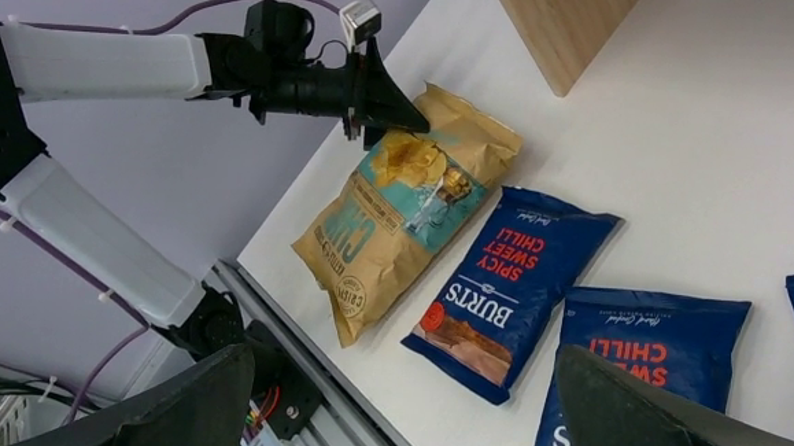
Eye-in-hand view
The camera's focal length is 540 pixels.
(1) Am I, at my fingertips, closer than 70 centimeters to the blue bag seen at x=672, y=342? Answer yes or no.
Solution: yes
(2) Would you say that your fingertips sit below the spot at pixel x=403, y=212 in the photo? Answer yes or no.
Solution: yes
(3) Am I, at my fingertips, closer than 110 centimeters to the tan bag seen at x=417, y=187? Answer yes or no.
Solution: yes
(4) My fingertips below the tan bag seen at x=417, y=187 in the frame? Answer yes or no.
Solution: yes
